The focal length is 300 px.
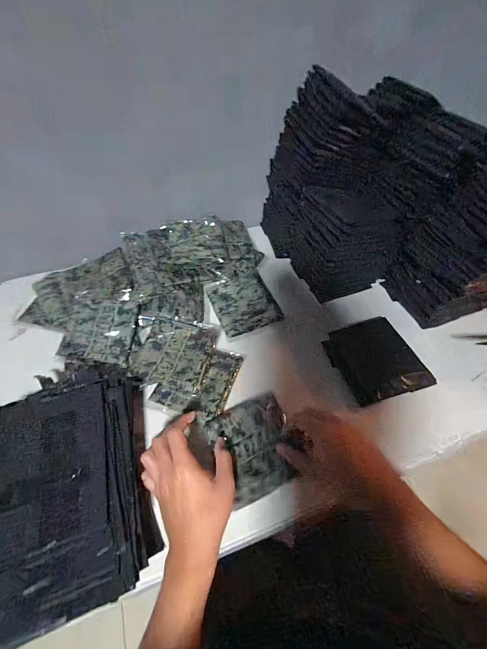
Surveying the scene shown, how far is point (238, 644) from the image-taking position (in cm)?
33.7

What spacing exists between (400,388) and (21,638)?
54.0 cm

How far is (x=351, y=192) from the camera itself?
578mm

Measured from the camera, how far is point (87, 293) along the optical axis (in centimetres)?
55.9

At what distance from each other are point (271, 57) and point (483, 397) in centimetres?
71.7

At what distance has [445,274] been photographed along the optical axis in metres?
0.506

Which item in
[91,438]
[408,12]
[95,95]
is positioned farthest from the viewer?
[408,12]

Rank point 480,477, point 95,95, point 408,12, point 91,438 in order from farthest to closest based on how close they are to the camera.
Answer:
point 480,477, point 408,12, point 95,95, point 91,438

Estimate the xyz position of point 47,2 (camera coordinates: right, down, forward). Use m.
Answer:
(-0.270, -0.444, 0.408)

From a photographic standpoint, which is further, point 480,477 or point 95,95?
point 480,477

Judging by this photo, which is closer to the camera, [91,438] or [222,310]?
[91,438]

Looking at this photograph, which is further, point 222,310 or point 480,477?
point 480,477

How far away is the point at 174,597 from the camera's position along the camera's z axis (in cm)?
31.4

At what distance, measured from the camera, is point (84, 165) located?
517mm

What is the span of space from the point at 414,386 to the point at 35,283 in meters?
0.731

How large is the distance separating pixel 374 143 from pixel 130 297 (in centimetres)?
52.1

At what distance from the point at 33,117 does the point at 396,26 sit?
0.660m

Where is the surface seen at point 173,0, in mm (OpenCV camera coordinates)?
(-114, -527, 480)

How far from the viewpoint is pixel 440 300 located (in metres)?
0.526

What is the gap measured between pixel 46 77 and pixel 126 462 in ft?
1.852

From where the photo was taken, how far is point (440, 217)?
0.492 m

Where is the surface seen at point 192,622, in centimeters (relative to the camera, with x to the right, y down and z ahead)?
(-5.2, 30.6, 30.3)

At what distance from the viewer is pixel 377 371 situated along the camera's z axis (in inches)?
19.19
